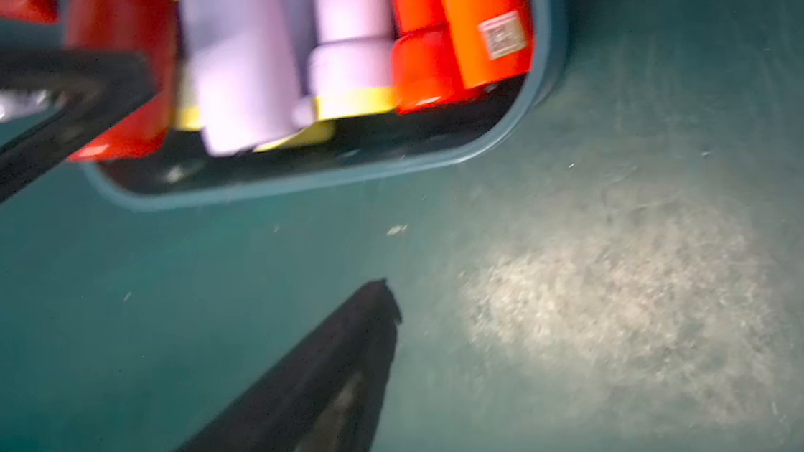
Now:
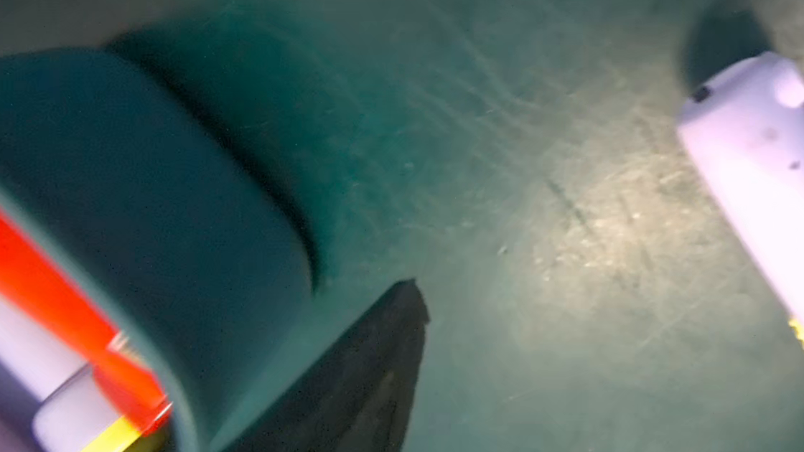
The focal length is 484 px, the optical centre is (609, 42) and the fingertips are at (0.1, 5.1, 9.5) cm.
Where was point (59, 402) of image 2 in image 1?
[344, 49]
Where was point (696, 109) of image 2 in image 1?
out of view
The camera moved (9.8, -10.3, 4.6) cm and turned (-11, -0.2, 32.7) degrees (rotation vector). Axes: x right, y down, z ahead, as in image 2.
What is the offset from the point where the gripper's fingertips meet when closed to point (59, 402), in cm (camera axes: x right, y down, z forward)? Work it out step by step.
Same point in image 1: (344, 49)
Lens distortion: small
With the camera's turn undone = (344, 49) rotated by (11, 0.2, -32.7) degrees = (369, 101)
Shift in x = 369 − 59 = 310 px
Pixels from centre = 369 − 609 = -240 px
Depth = (focal length × move right − pixels from centre × move ahead) / shift = (484 × 9.8 − (-240) × 4.6) / 310 = (4743.2 − (-1104)) / 310 = 5847.2 / 310 = 18.9 cm
Right of the camera ≈ -21.5 cm
Down from the camera ≈ 13.2 cm
Offset = (right, down, depth) − fingertips = (-21.5, 13.2, 18.9) − (0.1, 5.1, 9.5) = (-21.6, 8.1, 9.4) cm
Between the fingers? no
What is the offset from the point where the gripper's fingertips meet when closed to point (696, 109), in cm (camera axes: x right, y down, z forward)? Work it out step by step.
Same point in image 1: out of view, so can't triangulate
Depth by eye ≈ 13.9 cm
Right of the camera = (x − centre x) × depth / focal length = (696 − 609) × 13.9 / 484 = 2.5 cm
Down from the camera = (y − centre y) × depth / focal length = (109 − 42) × 13.9 / 484 = 1.9 cm
Offset = (right, down, depth) − fingertips = (2.5, 1.9, 13.9) − (0.1, 5.1, 9.5) = (2.4, -3.2, 4.4) cm
Between the fingers? no
